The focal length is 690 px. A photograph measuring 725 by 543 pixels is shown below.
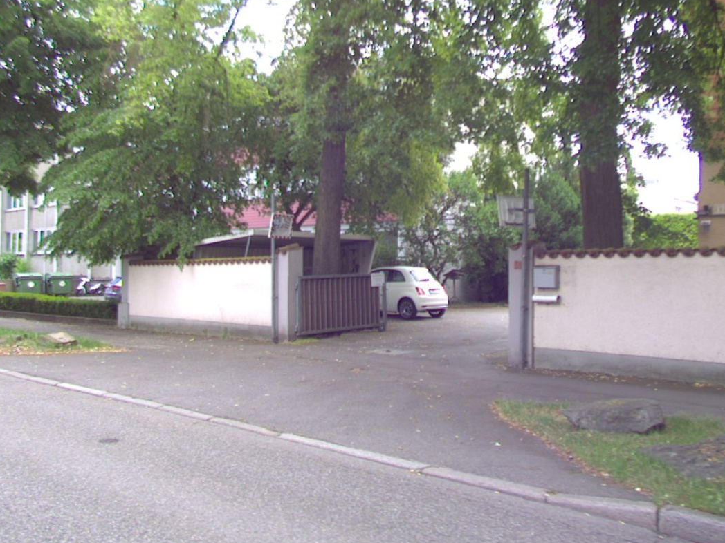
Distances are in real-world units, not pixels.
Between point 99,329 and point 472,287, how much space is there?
1688 cm

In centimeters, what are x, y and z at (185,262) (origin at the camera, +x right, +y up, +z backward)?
(-419, 20, -1665)

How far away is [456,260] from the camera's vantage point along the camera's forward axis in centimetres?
2586

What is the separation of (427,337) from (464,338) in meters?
0.82

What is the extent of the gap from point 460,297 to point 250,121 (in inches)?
590

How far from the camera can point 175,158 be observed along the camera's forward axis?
17605mm

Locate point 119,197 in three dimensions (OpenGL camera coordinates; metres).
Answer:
(-5.71, 1.70, -16.49)

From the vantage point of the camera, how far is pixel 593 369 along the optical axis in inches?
386

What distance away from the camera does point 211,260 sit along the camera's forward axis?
52.8 ft

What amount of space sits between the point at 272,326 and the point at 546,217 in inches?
746

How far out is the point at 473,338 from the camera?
14819mm

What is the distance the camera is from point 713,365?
868 cm

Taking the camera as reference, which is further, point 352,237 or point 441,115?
point 352,237

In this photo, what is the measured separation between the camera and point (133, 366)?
11.7 metres

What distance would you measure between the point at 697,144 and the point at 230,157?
39.2ft

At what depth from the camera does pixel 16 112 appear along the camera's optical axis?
19.6 metres

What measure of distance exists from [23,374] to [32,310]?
1370 cm

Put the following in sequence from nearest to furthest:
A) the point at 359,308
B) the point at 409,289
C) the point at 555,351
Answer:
the point at 555,351, the point at 359,308, the point at 409,289

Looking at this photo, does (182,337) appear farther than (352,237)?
No

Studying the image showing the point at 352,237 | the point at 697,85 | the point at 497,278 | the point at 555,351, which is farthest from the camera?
the point at 497,278

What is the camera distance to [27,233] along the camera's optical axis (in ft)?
166

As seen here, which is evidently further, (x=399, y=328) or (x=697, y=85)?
(x=399, y=328)

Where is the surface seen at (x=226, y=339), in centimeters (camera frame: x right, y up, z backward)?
(-298, -146, -1545)
